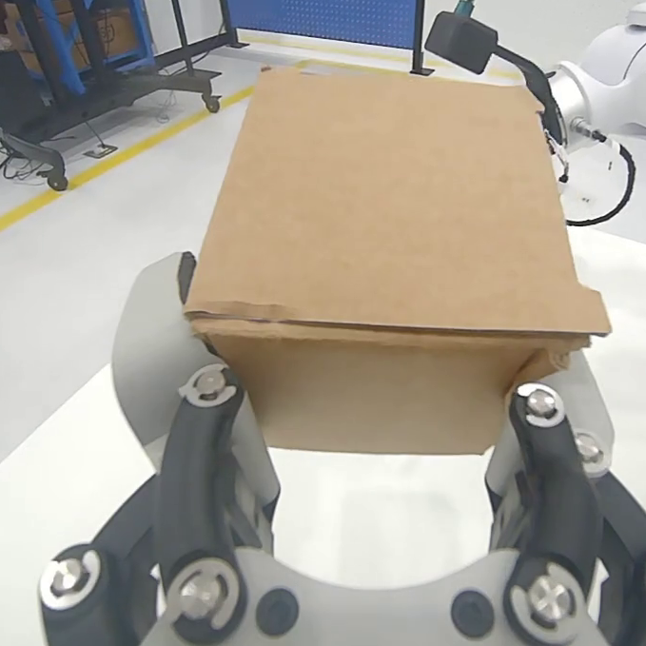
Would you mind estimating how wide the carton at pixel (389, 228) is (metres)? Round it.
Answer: Approximately 0.08 m
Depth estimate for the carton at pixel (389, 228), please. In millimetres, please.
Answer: Approximately 100 mm
